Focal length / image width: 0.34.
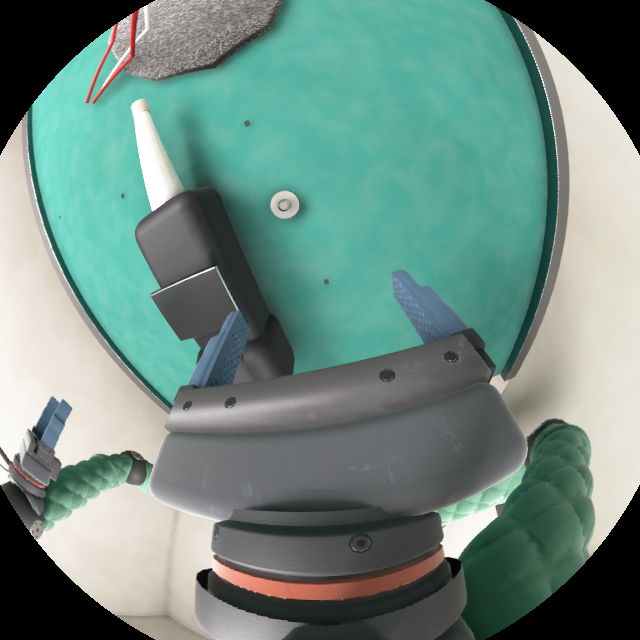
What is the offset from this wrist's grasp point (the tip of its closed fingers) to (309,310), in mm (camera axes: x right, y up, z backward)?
(-14, 3, -197)

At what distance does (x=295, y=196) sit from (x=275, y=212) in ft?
0.106

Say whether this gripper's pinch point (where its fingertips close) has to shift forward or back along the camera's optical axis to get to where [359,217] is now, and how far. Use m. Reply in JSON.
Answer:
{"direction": "forward", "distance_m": 0.108}

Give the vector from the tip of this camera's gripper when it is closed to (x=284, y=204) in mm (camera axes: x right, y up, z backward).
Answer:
(-40, 125, -79)

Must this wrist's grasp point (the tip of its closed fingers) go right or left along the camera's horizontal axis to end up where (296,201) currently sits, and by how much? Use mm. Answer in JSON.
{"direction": "left", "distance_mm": 26}

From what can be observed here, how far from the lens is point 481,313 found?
35.2 centimetres

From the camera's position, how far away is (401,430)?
4.3 centimetres

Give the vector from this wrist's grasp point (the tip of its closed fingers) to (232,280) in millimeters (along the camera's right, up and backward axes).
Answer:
(-98, 33, -80)

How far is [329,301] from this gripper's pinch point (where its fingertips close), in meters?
0.189

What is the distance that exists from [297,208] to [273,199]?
1.27 inches

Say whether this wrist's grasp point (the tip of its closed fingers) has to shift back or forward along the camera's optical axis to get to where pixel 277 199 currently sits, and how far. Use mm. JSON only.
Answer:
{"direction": "forward", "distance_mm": 83}

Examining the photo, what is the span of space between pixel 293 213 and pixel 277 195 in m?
0.031

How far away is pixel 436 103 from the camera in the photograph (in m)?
0.150

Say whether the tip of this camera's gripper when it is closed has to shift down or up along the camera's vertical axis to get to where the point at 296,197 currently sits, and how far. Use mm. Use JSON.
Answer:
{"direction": "up", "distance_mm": 136}

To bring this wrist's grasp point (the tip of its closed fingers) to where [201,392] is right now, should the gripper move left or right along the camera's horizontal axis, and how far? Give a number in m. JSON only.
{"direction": "left", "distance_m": 0.042}

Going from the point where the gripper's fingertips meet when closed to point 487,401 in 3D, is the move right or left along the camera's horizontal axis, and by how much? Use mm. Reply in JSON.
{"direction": "right", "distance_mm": 44}

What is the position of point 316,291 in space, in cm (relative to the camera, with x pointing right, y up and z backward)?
(-0.5, 4.3, -32.8)

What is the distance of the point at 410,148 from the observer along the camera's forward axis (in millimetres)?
198

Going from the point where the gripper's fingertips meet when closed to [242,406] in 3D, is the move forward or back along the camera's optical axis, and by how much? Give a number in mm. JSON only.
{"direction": "back", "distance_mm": 91}

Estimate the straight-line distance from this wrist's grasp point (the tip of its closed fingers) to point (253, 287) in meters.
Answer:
0.160
